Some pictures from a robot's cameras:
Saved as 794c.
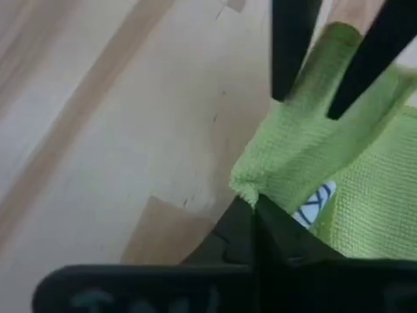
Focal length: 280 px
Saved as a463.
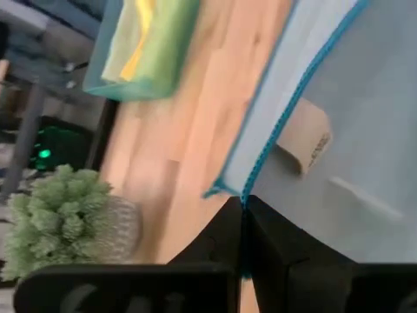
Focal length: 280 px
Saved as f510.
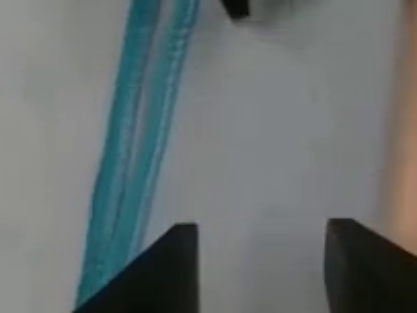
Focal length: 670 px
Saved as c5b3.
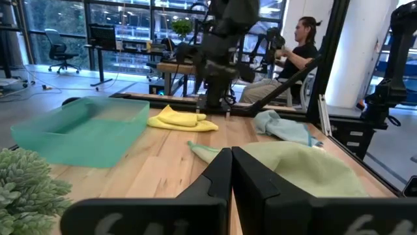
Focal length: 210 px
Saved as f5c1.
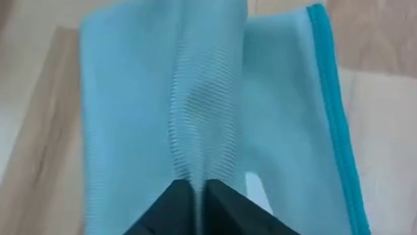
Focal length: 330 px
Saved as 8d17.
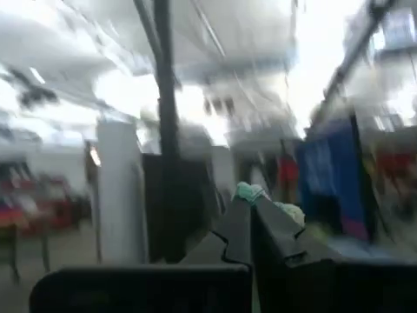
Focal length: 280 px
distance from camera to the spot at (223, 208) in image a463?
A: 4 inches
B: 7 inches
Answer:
A
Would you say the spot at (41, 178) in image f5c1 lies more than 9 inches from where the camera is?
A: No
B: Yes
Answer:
A
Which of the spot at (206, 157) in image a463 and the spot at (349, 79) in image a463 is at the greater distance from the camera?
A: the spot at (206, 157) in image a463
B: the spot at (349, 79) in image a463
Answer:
A
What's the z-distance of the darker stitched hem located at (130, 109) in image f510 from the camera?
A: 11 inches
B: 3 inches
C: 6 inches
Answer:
C
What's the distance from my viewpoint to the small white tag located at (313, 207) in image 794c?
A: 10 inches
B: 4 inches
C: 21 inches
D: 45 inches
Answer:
B
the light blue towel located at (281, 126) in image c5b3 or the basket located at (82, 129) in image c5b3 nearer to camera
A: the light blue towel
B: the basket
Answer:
B
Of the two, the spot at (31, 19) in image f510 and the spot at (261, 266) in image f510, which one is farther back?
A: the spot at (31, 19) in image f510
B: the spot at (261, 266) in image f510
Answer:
A
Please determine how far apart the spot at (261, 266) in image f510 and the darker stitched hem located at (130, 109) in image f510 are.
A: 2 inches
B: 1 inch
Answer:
A
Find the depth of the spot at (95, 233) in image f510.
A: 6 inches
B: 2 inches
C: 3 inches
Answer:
A
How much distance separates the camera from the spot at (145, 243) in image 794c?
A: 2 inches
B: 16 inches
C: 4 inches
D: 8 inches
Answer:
C
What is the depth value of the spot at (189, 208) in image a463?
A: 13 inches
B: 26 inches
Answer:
A
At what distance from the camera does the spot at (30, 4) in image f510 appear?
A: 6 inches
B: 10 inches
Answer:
A
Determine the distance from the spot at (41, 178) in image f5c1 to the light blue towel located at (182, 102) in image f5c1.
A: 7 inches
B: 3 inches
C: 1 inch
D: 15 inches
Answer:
B
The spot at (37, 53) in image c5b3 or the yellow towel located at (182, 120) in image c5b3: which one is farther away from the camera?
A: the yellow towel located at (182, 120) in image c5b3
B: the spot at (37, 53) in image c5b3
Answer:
B
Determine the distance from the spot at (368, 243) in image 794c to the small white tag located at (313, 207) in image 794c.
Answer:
1 inch
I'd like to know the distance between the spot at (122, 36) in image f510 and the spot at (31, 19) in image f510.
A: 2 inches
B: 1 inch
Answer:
B
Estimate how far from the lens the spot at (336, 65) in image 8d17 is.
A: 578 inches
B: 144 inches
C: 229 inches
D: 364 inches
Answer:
B
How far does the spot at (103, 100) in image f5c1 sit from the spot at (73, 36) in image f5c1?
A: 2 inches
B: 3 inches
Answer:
A
